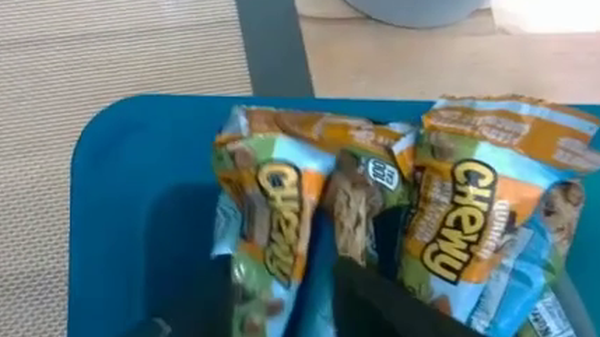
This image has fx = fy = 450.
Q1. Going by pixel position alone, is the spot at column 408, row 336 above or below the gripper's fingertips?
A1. below

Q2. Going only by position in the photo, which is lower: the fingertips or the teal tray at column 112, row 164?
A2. the fingertips

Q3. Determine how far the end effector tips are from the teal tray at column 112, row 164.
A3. roughly 0.050 m

